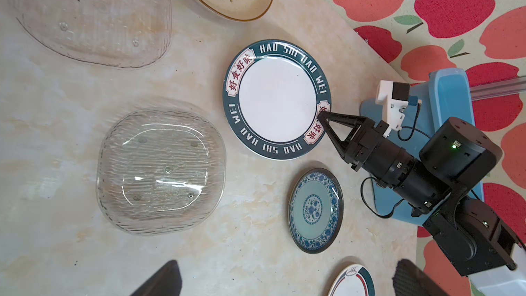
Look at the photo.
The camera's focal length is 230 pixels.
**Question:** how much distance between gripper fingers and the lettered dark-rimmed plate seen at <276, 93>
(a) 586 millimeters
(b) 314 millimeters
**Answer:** (b) 314 millimeters

